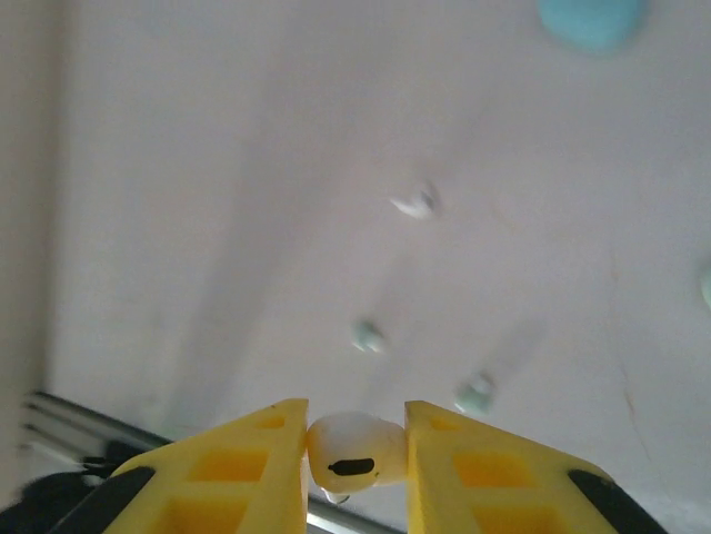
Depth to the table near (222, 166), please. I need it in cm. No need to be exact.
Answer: 44
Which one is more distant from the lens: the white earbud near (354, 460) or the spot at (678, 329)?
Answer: spot at (678, 329)
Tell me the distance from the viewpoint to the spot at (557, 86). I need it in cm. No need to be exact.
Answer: 28
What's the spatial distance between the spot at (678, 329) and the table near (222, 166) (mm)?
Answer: 395
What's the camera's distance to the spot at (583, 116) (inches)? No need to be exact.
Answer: 11
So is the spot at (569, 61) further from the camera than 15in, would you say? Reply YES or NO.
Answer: NO
